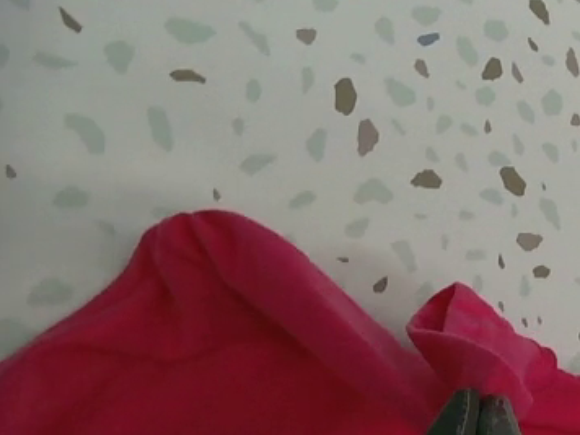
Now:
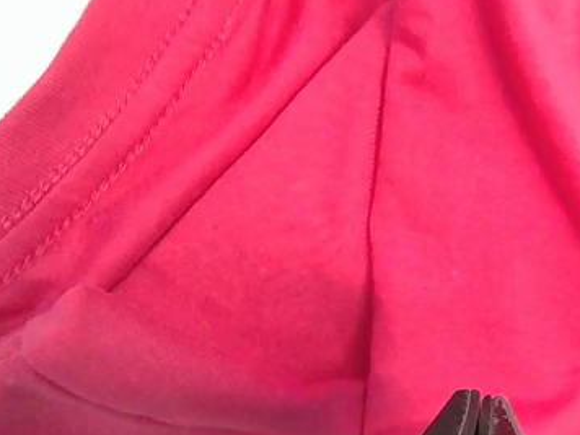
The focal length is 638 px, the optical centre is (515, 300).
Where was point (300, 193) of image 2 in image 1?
out of view
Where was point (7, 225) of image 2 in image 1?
out of view
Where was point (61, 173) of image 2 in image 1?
out of view
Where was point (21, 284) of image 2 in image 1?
out of view
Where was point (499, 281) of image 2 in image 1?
out of view
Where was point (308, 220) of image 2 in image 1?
out of view
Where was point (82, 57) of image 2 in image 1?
out of view
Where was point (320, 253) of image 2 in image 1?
out of view
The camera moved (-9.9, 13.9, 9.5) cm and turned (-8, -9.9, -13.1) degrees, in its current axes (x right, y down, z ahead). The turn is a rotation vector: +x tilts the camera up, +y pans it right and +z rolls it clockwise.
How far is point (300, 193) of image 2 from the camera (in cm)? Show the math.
Same point in image 1: out of view, so can't triangulate
Depth ≈ 16.3 cm
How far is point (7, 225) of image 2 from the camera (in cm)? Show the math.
Same point in image 1: out of view, so can't triangulate
Depth ≈ 13.4 cm
